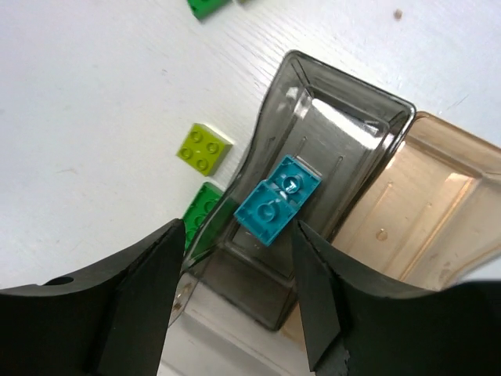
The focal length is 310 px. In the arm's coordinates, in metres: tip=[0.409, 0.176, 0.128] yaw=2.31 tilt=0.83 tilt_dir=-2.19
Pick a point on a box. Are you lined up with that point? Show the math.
Box: at (351, 88)
Spot straight below the gripper: (262, 209)
Gap right in the picture ≈ 0.055 m
Gap up in the picture ≈ 0.075 m
Picture right, in the arm's axes = (cos(yaw), sin(yaw)) = (cos(2.31), sin(2.31)) = (-0.674, 0.739)
Picture up, in the arm's axes = (-sin(yaw), cos(yaw)) = (-0.739, -0.674)
Move = gap right × picture right + gap up × picture up = 0.055 × (-0.674, 0.739) + 0.075 × (-0.739, -0.674) = (-0.092, -0.010) m
Goal = tip + move = (0.409, 0.176) + (-0.092, -0.010) = (0.317, 0.166) m
Length of the move = √((-0.092)² + (-0.010)²) = 0.093 m
Lined up (within 0.02 m)? 0.093 ≥ 0.02, so no
